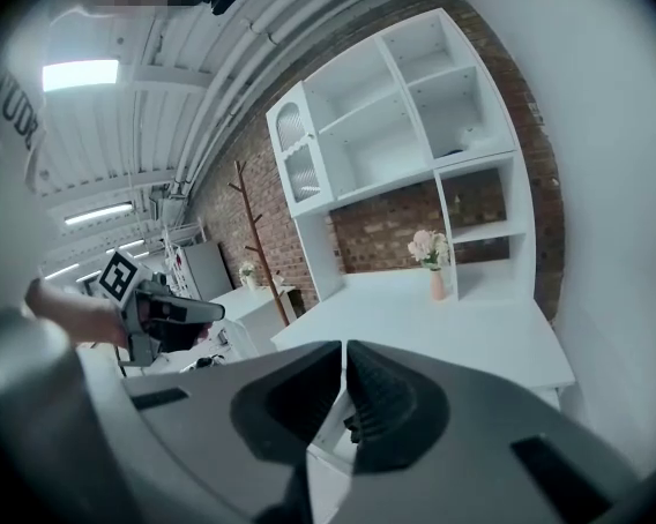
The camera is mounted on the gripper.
Operator: Which is the more distant of the spot at (x=235, y=346) and the spot at (x=329, y=185)?
Robot: spot at (x=235, y=346)
Operator: Which is the more distant of the spot at (x=337, y=236) and the spot at (x=333, y=107)?
Robot: spot at (x=337, y=236)
Operator: Which is the more distant of the spot at (x=314, y=262) and the spot at (x=299, y=257)?
Robot: spot at (x=299, y=257)
